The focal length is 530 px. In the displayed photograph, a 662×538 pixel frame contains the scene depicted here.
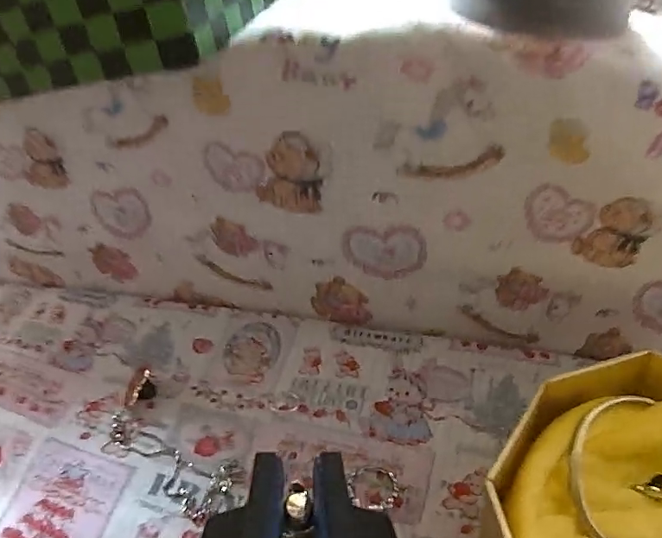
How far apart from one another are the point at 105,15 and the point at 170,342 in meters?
0.166

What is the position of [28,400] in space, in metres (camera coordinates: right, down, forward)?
(-0.157, 0.065, 0.237)

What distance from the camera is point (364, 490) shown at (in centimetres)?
19.3

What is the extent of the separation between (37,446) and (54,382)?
0.133 ft

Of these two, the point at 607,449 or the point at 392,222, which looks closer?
the point at 607,449

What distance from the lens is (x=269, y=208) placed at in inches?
8.90

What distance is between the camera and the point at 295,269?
248 mm

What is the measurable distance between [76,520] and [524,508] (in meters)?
0.178

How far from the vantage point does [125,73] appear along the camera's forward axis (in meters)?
0.172

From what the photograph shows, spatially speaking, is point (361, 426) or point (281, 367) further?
point (281, 367)

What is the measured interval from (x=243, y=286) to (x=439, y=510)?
14.6 centimetres

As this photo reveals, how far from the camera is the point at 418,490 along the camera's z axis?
19.2 cm

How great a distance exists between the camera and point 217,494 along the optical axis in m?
0.197

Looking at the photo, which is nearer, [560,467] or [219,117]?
[560,467]

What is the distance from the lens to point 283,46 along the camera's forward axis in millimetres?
177

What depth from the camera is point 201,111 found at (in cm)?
20.1

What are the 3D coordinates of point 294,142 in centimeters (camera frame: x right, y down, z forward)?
(-1.4, -4.9, 20.2)
